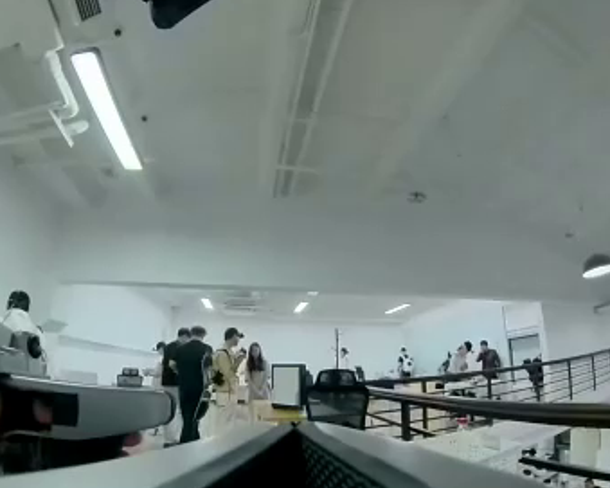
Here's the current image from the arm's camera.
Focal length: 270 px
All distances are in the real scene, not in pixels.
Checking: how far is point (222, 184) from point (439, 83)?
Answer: 2.62 metres
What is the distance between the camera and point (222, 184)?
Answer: 3.36 metres
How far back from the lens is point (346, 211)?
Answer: 3.60 metres
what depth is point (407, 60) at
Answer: 2.04 metres
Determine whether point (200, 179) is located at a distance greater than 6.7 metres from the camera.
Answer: nope
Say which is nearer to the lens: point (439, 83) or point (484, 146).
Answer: point (439, 83)
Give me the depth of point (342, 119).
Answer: 2.63 metres
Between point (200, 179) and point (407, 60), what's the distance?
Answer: 2.54 metres
